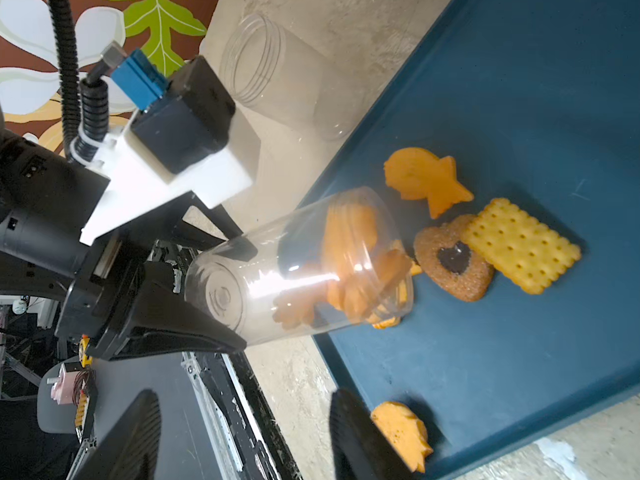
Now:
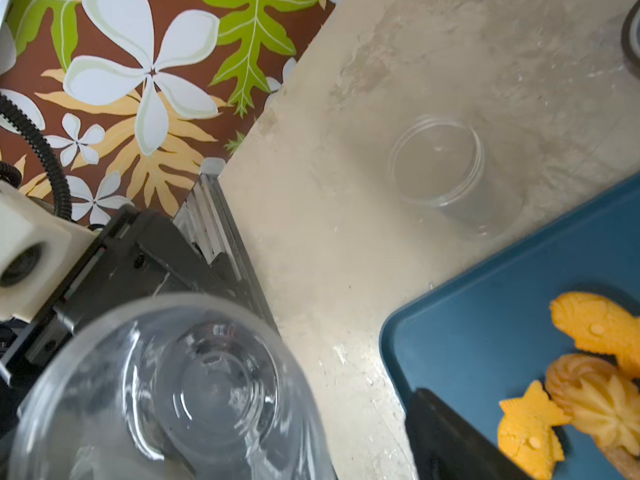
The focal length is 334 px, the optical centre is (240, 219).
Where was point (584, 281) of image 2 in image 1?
[410, 141]
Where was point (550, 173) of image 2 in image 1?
[381, 59]
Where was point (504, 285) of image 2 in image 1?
[358, 169]
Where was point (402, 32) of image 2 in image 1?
out of view
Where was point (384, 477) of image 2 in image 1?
[296, 379]
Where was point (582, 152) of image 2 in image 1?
[400, 32]
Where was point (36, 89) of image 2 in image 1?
out of view
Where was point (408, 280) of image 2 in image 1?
[295, 195]
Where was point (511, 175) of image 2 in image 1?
[355, 72]
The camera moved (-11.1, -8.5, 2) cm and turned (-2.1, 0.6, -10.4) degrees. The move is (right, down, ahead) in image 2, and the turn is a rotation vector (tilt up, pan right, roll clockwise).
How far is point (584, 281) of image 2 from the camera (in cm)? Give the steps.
Match in image 1: (410, 141)
Lens distortion: small
With the camera's turn undone = (410, 141) rotated by (2.1, -0.6, 10.4) degrees = (419, 160)
Shift in x = 419 - 584 = -165 px
Pixels from centre = 419 - 240 = 179 px
Depth = (focal length · move right - pixels from centre · move ahead) / shift = (334 · (-11.1) - 179 · 2) / (-165) = (-3707.4 - 358) / (-165) = -4065.4 / (-165) = 24.6 cm
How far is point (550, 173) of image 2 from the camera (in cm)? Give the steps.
Match in image 1: (381, 59)
Lens distortion: small, but non-square pixels can throw off triangulation
Depth ≈ 27.7 cm
